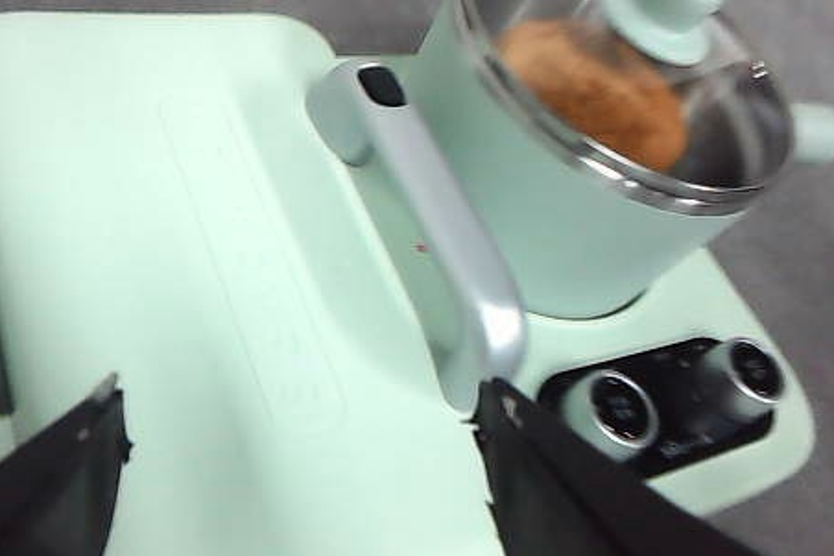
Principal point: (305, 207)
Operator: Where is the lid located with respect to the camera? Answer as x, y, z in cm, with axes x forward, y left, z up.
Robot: 34.4, -12.3, 6.8
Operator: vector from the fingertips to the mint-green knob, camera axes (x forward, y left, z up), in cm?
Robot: 20.5, -13.8, 10.7
